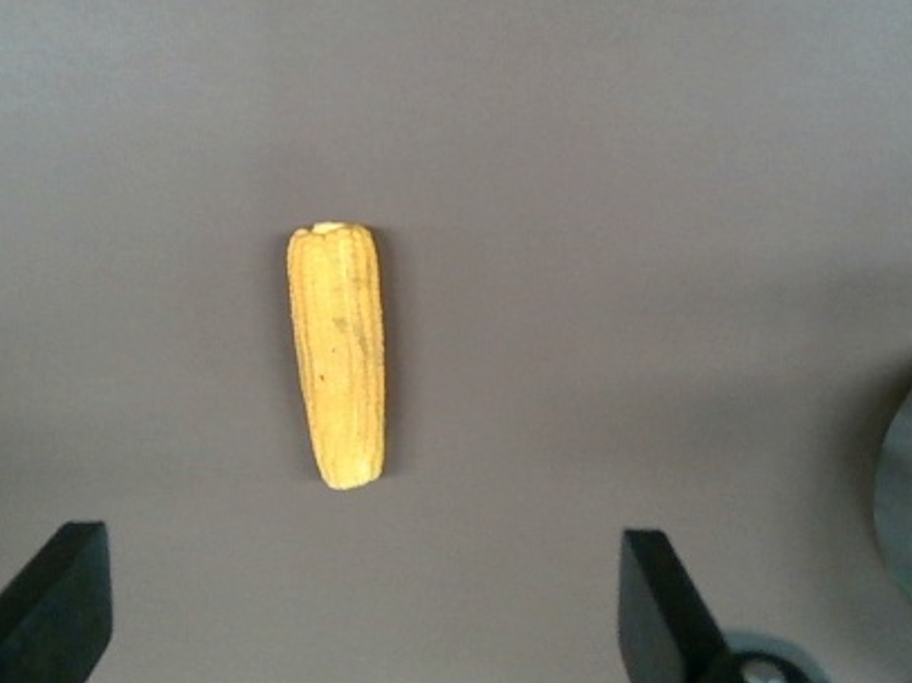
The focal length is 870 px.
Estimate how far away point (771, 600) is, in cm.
54.7
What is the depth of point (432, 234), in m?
0.520
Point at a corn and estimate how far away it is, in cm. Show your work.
Pixel: (331, 263)
Edge pixels: (329, 222), (348, 487)
Size in pixels = √((348 − 329)² + (487 − 222)²) = 266 px
True size ≈ 15.4 cm
Distance = focal length × true size / size in pixels = 870 × 15.4 / 266 = 50.4 cm
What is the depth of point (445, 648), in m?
0.555
